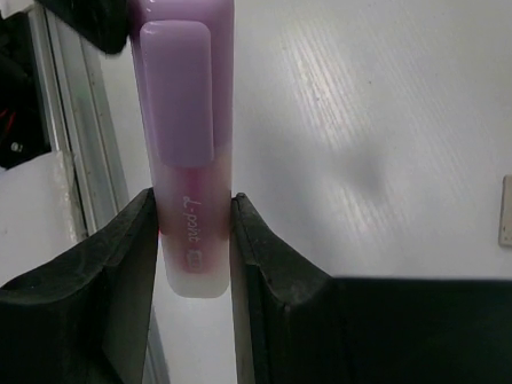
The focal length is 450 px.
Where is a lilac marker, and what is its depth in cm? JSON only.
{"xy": [182, 15], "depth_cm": 9.2}
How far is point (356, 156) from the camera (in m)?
0.398
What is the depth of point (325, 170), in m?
0.404
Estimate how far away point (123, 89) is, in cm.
50.3
